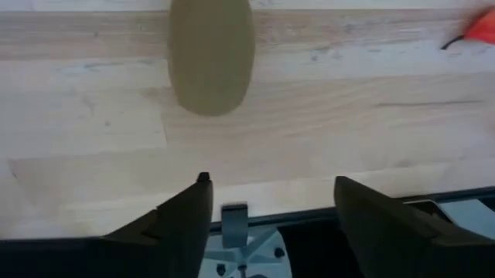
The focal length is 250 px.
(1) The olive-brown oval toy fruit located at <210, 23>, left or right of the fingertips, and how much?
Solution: Should be 3.4 cm left.
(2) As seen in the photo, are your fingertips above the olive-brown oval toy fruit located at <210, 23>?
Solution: No.
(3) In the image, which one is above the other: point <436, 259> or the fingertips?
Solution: The fingertips appear above point <436, 259> in the image.
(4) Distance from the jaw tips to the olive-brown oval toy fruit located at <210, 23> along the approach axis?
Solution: Approximately 7.0 cm.
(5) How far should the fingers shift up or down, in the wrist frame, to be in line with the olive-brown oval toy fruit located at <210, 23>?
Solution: Approximately 7.1 cm up.
